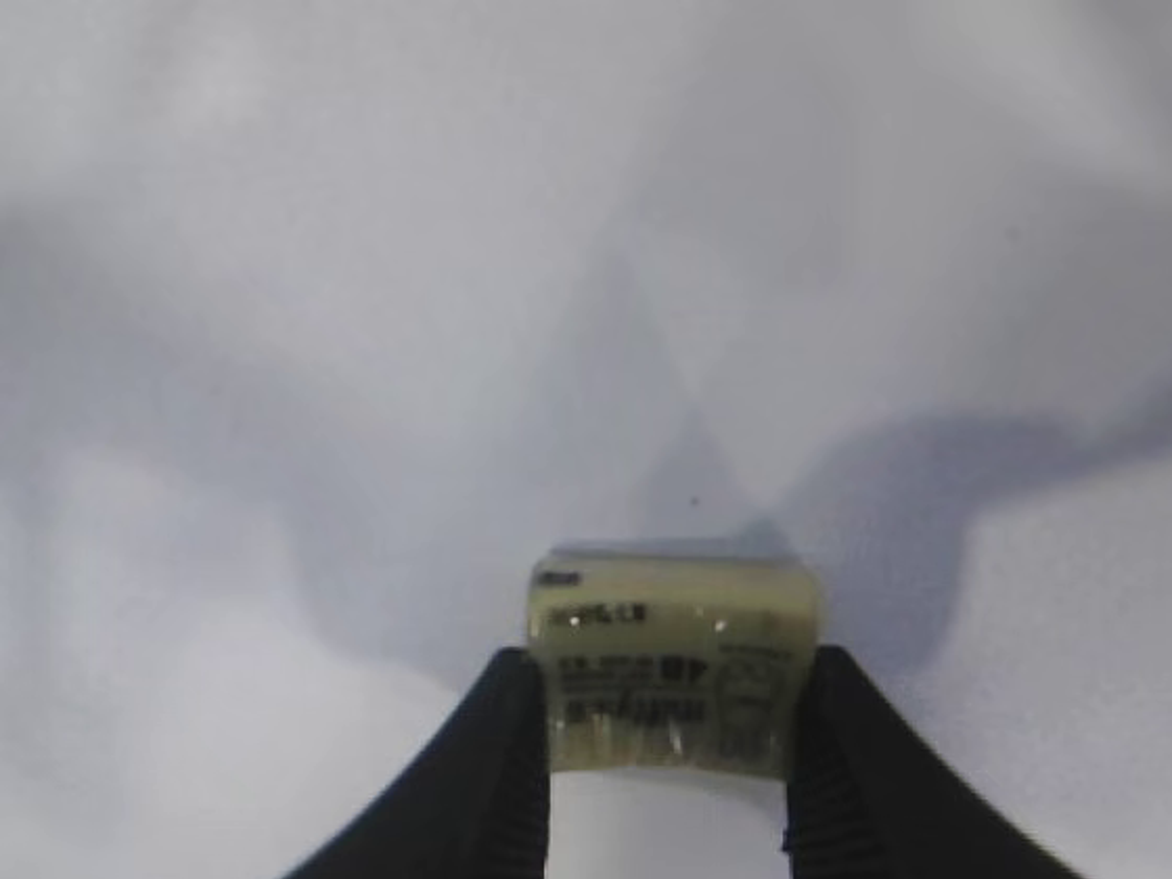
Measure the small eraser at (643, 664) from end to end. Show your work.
True span ≈ 2.9 cm
Opposite edges: (539, 661), (811, 669)
Span in the image = √((811 - 539)² + (669 - 661)²) = 272 px
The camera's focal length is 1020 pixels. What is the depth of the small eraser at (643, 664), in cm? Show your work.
Depth = focal length · true span / span in the image = 1020 · 2.9 / 272 = 10.9 cm
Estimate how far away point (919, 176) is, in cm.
10.7
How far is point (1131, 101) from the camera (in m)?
0.104
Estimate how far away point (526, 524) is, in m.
0.120
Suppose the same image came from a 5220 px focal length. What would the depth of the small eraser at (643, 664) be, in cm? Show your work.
Depth = focal length · true span / span in the image = 5220 · 2.9 / 272 = 55.7 cm
